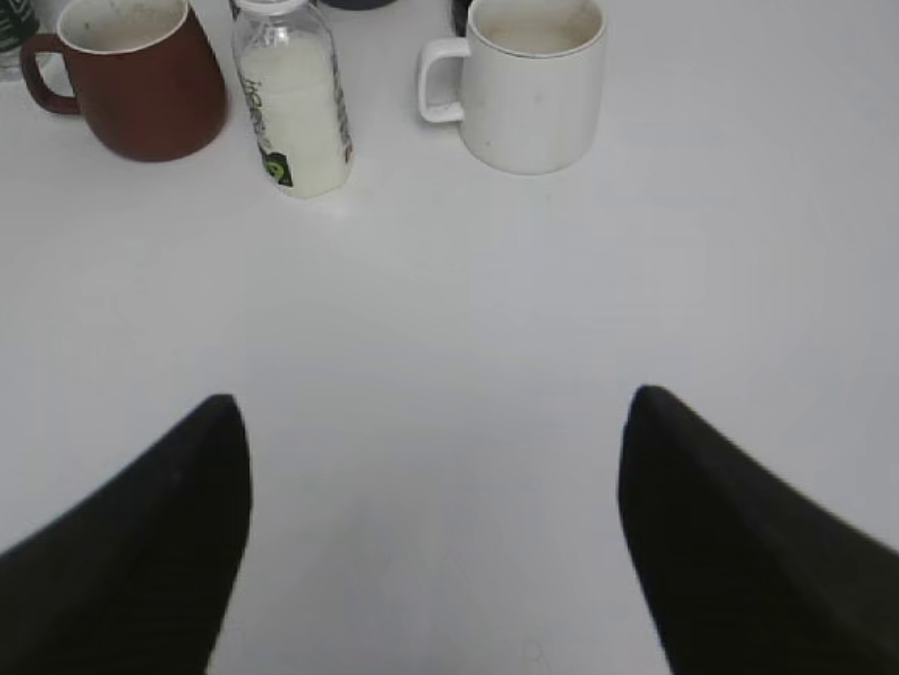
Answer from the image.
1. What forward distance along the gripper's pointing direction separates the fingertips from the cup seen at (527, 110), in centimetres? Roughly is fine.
34cm
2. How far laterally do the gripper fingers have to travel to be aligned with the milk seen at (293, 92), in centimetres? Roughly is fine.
left by 7cm
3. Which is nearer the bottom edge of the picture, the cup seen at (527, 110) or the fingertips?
the fingertips
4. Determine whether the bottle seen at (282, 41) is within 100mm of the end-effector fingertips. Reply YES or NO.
NO
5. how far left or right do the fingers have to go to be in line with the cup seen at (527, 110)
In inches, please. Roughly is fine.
right by 2in
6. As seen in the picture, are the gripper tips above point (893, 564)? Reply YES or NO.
YES
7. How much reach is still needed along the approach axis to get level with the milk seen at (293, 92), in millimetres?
314mm
